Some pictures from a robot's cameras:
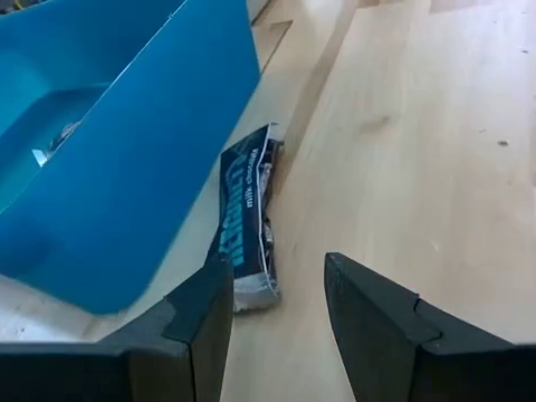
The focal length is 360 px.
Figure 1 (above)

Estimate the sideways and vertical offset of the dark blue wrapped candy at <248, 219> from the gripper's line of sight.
1.0cm to the left, 0.5cm up

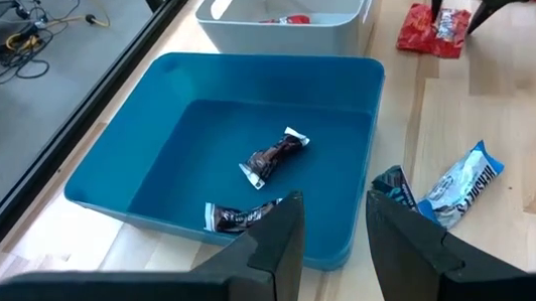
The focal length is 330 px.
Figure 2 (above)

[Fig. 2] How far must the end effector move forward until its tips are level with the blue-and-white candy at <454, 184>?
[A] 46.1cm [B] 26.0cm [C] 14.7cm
[C]

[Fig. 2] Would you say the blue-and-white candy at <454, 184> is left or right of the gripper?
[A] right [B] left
[A]

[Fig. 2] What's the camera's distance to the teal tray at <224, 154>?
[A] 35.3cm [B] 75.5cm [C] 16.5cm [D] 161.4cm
[A]

